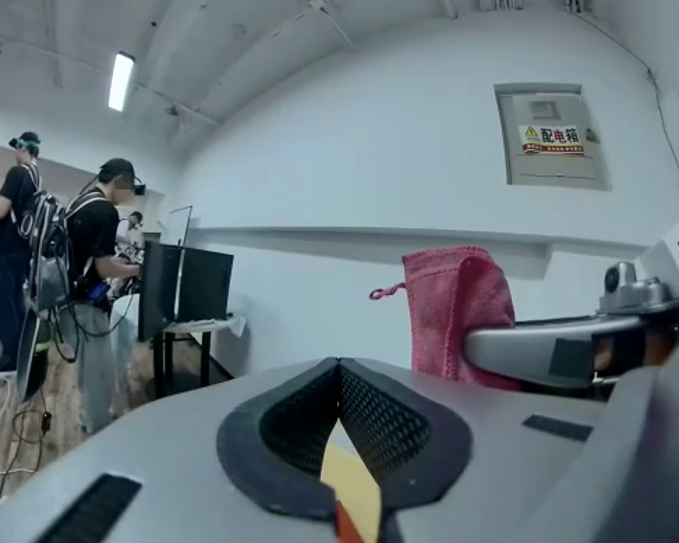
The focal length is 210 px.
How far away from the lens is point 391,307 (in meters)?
1.082

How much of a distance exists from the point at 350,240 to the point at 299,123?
42.95 inches

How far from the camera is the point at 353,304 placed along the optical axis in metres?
1.206

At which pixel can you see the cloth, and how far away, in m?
[453,308], 0.127 m

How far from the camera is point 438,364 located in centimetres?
13.0

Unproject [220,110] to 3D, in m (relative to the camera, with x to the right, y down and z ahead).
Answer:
(-1.685, -2.250, 2.231)

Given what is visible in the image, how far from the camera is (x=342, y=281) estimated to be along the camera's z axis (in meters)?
1.265

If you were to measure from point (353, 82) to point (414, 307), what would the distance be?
1.718 meters

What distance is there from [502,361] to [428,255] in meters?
0.084

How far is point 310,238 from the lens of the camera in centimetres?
144.7

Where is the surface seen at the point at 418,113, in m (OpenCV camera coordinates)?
(0.431, -0.838, 0.905)

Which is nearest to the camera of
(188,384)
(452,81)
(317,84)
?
(452,81)

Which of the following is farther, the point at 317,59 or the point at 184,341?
the point at 184,341

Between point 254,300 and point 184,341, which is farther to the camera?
point 184,341

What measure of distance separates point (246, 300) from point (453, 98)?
2106mm

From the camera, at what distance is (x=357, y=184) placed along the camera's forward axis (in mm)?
1081

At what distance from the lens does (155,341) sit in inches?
46.80

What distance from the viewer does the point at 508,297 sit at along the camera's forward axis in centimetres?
12.2
